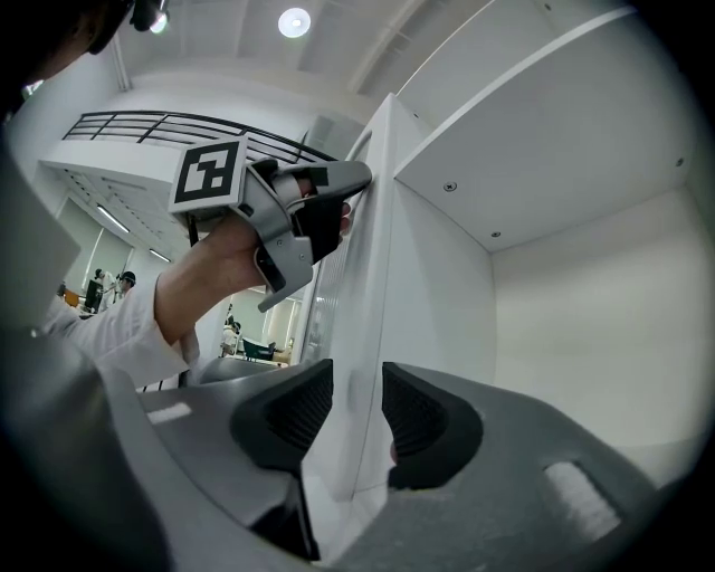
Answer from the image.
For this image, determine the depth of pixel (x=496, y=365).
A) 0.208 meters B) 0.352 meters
A
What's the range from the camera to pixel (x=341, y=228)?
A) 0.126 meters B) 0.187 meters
B
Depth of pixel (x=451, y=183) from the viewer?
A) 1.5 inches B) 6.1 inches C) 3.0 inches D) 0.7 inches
B
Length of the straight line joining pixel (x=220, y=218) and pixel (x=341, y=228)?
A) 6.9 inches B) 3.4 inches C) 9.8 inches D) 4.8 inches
D
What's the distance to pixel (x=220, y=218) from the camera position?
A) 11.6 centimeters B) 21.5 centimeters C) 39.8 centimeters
A
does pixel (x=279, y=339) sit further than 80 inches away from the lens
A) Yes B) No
A
